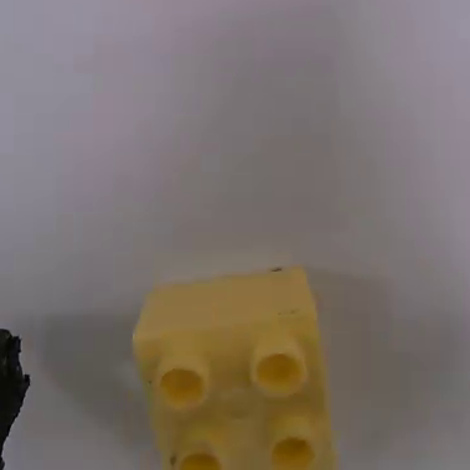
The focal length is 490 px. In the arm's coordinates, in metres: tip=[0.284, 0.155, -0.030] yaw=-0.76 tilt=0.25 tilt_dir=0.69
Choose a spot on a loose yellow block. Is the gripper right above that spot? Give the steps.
Loose yellow block: at (226, 309)
Where the gripper would land: (256, 356)
Gap right in the image ≈ -0.005 m
Gap up in the image ≈ 0.014 m
Image right, in the arm's axes = (cos(yaw), sin(yaw)) = (cos(-0.76), sin(-0.76)) = (0.725, -0.689)
Image up, in the arm's axes = (-sin(yaw), cos(yaw)) = (0.689, 0.725)
Move = gap right * image right + gap up * image up = -0.005 * (0.725, -0.689) + 0.014 * (0.689, 0.725) = (0.006, 0.014) m
Goal = tip + move = (0.284, 0.155) + (0.006, 0.014) = (0.290, 0.169) m
Length of the move = sqrt(0.006^2 + 0.014^2) = 0.015 m
Lined up (within 0.02 m)? 0.015 < 0.02, so yes
